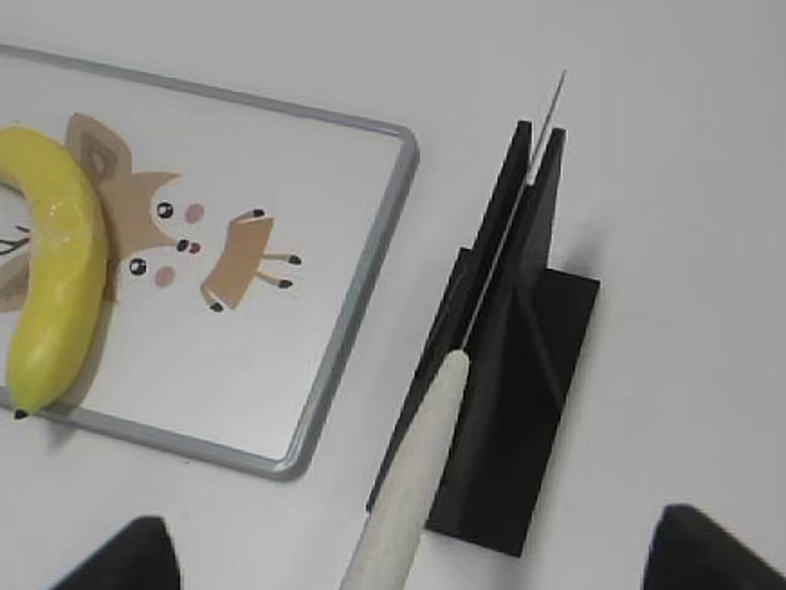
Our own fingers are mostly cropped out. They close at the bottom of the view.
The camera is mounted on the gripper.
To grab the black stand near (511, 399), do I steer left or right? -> right
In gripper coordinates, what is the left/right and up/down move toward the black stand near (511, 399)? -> 52 mm right and 105 mm down
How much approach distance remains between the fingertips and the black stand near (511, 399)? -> 292 mm
